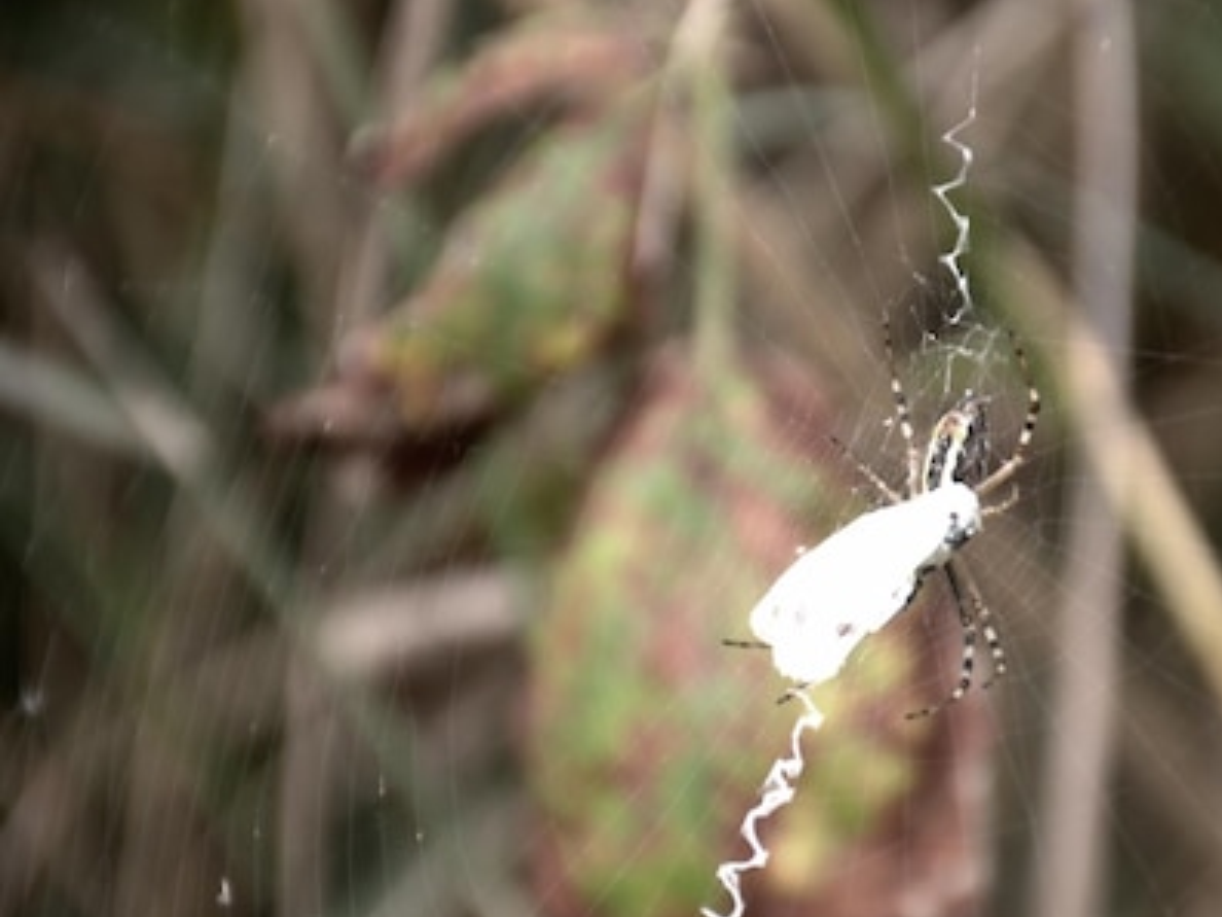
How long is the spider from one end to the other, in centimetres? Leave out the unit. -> 2.5
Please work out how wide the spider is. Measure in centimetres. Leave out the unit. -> 1.5
